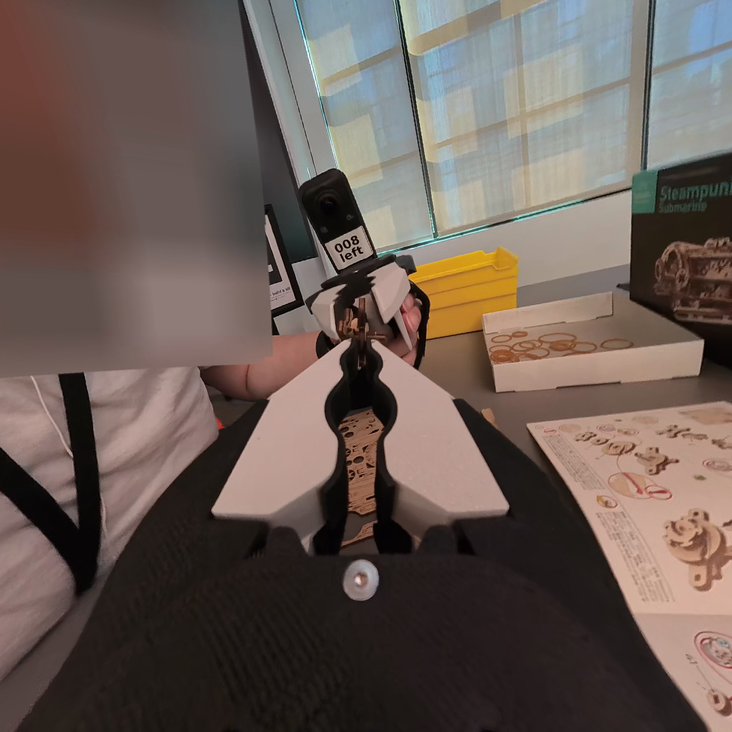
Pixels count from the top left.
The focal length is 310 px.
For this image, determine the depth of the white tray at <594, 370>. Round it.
1 ft

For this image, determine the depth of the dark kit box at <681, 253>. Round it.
1 ft

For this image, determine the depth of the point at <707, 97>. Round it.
7 ft

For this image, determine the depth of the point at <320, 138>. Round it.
8 ft

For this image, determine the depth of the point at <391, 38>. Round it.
7 ft

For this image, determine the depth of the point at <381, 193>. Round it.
9 ft

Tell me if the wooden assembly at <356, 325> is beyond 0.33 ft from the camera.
yes

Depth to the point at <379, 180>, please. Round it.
9 ft

